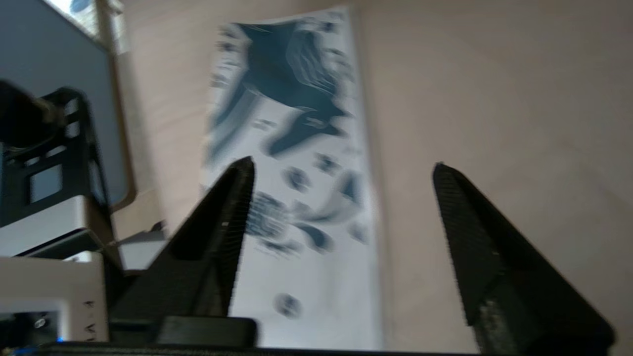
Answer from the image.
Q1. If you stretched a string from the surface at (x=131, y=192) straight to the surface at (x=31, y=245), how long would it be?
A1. 0.919 metres

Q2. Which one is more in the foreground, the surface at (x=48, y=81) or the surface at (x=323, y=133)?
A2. the surface at (x=323, y=133)

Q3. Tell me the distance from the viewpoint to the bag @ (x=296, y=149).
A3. 0.217 metres

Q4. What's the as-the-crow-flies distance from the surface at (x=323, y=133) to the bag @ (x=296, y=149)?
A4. 0.021 metres

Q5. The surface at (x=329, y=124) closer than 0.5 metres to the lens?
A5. yes

